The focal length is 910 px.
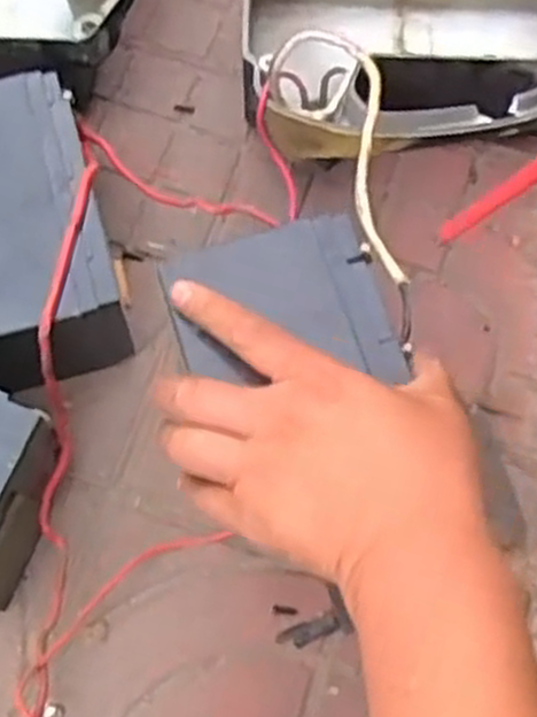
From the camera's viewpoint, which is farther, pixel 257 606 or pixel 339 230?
pixel 257 606

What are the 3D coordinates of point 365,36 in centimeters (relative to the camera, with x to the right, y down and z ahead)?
(6.8, -22.7, 64.4)

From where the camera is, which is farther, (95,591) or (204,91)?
(204,91)

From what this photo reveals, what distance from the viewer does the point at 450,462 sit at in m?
0.352

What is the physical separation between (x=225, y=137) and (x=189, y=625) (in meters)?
0.317

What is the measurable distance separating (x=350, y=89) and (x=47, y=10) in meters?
0.247

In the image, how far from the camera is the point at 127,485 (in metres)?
0.546

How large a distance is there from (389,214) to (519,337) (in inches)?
4.64

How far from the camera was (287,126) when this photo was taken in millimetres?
525

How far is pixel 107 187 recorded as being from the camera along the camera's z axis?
60.0cm

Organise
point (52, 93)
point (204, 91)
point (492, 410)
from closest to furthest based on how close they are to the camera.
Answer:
point (52, 93), point (492, 410), point (204, 91)

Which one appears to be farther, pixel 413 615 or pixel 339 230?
pixel 339 230

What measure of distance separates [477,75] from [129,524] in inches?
13.31

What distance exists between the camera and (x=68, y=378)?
558mm

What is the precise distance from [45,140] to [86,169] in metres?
0.031

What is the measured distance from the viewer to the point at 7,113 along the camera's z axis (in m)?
0.504

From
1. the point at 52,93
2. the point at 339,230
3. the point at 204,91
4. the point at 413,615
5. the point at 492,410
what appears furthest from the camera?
the point at 204,91

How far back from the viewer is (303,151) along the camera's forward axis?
1.762ft

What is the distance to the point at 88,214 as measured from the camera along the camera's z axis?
1.588 feet

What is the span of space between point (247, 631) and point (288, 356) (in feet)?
0.691

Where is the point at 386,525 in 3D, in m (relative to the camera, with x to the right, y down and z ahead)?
(0.042, 0.060, 0.332)

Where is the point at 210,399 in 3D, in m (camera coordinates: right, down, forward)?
(-0.025, 0.017, 0.387)

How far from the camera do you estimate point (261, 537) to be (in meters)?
0.374
